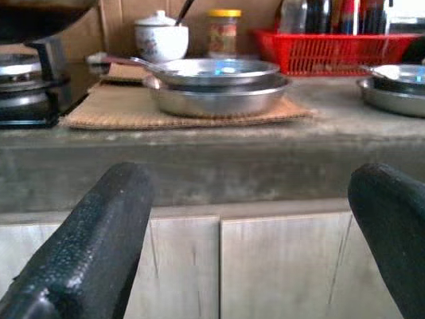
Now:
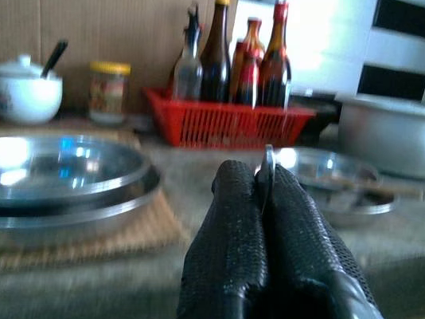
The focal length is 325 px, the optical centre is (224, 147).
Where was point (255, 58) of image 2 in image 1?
out of view
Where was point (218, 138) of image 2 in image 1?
[321, 65]
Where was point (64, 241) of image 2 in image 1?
[235, 114]
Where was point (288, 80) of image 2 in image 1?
[390, 6]
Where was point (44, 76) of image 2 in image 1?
[177, 24]
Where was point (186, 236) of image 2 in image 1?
[311, 116]
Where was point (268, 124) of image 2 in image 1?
[369, 49]
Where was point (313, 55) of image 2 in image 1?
out of view
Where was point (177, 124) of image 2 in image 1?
[286, 54]
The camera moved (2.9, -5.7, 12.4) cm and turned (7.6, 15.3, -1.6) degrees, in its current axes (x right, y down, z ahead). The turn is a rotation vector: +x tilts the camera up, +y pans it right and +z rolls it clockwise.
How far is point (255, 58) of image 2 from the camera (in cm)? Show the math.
Same point in image 1: out of view, so can't triangulate
Depth ≈ 61.2 cm
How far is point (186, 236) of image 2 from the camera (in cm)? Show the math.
Same point in image 1: (311, 116)
Lens distortion: small
Corrected for the turn = (311, 116) rotated by (-7.6, -15.3, 1.6) degrees = (222, 161)
Shift in y = 161 − 236 = -75 px
Pixels from centre = 161 − 147 = 14 px
Depth = (focal length × move down − pixels from centre × move ahead) ÷ shift = (325 × (-5.7) − 14 × 12.4) ÷ (-75) = (-1852.5 − 173.6) ÷ (-75) = -2026.1 ÷ (-75) = 27.0 cm
